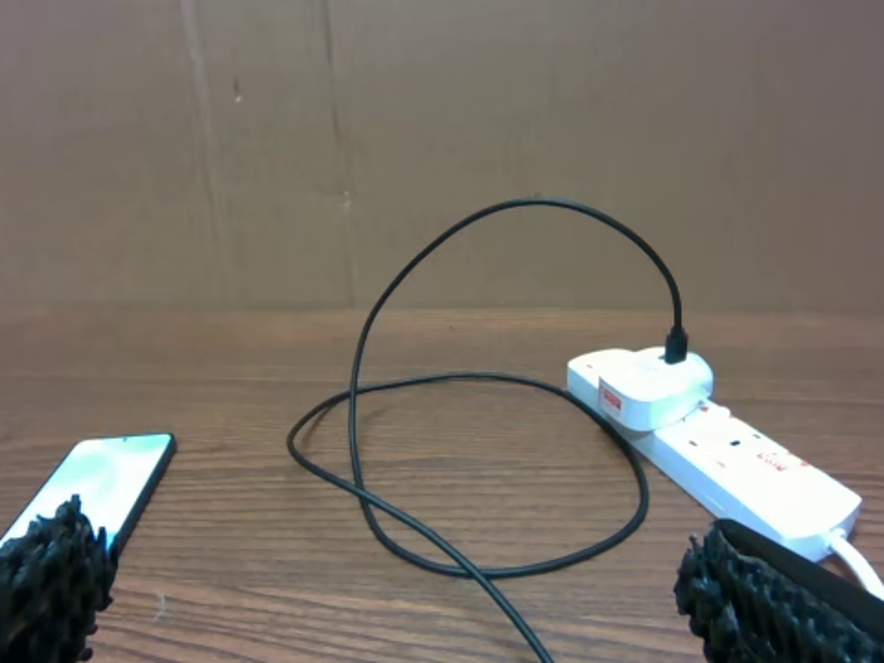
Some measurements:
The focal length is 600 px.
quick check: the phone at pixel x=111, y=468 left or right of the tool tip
left
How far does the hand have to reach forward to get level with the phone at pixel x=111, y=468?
258 mm
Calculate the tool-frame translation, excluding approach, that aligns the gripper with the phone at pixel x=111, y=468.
207 mm left, then 185 mm down
